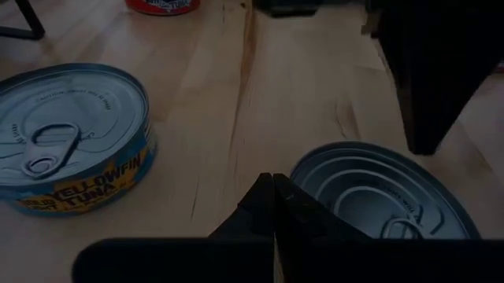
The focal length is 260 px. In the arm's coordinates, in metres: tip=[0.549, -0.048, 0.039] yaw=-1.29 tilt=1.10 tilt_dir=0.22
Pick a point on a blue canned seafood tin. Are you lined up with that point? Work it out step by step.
Blue canned seafood tin: at (77, 141)
Going straight down, the gripper lands at: (266, 223)
Error right in the picture ≈ -0.094 m
Error up in the picture ≈ 0.022 m
Picture right, in the arm's axes = (cos(yaw), sin(yaw)) = (cos(-1.29), sin(-1.29)) = (0.277, -0.961)
Picture up, in the arm's axes = (-sin(yaw), cos(yaw)) = (0.961, 0.277)
Move = error right × picture right + error up × picture up = -0.094 × (0.277, -0.961) + 0.022 × (0.961, 0.277) = (-0.005, 0.096) m
Goal = tip + move = (0.549, -0.048) + (-0.005, 0.096) = (0.544, 0.048) m
Length of the move = √((-0.005)² + 0.096²) = 0.096 m
Lined up (within 0.02 m)? 0.096 ≥ 0.02, so no
